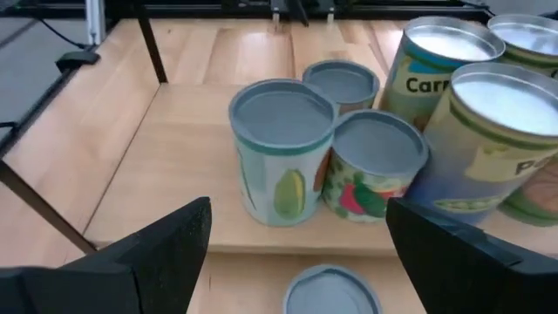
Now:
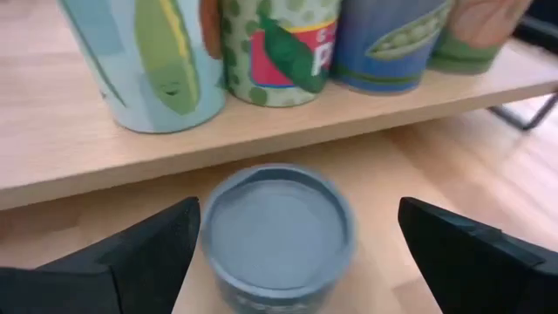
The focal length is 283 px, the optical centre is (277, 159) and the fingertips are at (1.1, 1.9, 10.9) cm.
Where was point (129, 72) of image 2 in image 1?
[264, 200]
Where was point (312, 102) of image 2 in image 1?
[380, 222]
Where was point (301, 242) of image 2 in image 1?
out of view
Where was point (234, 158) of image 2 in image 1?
[315, 253]
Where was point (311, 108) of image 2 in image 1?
[377, 228]
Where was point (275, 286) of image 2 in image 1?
out of view
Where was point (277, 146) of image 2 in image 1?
[345, 252]
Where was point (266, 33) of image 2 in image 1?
[356, 187]
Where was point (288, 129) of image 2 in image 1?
[354, 245]
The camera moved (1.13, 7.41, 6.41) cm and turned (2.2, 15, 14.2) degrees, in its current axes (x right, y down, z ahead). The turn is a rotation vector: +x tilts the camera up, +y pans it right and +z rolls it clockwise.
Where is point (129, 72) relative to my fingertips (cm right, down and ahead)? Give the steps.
In image 1: (264, 200)
Lens distortion: small
Without the rotation = (264, 200) rotated by (-2.2, -15, -14.2) degrees = (200, 225)
Disparity in y = 225 - 72 = 153 px
Pixels from centre = 225 - 159 = 66 px
Depth = (focal length · move down - pixels from centre · move ahead) / disparity = (283 · 7.41 - 66 · 6.41) / 153 = (2097.03 - 423.06) / 153 = 1673.97 / 153 = 10.9 cm
Right of the camera = (x - centre x) · depth / focal length = (129 - 277) · 10.9 / 283 = -5.7 cm
Down from the camera = (y - centre y) · depth / focal length = (72 - 159) · 10.9 / 283 = -3.4 cm
Offset = (right, down, depth) - fingertips = (-5.7, -3.4, 10.9) - (1.1, 1.9, 10.9) = (-6.8, -5.3, 0.0) cm
Is that point where the fingertips would close? no
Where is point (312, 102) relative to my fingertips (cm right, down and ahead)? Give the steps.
In image 1: (380, 222)
Lens distortion: small
Without the rotation = (380, 222) rotated by (-2.2, -15, -14.2) degrees = (316, 212)
Disparity in y = 212 - 102 = 110 px
Pixels from centre = 212 - 159 = 53 px
Depth = (focal length · move down - pixels from centre · move ahead) / disparity = (283 · 7.41 - 53 · 6.41) / 110 = (2097.03 - 339.73) / 110 = 1757.3 / 110 = 16.0 cm
Right of the camera = (x - centre x) · depth / focal length = (312 - 277) · 16.0 / 283 = 2.0 cm
Down from the camera = (y - centre y) · depth / focal length = (102 - 159) · 16.0 / 283 = -3.2 cm
Offset = (right, down, depth) - fingertips = (2.0, -3.2, 16.0) - (1.1, 1.9, 10.9) = (0.9, -5.1, 5.1) cm
Is that point where the fingertips would close? no
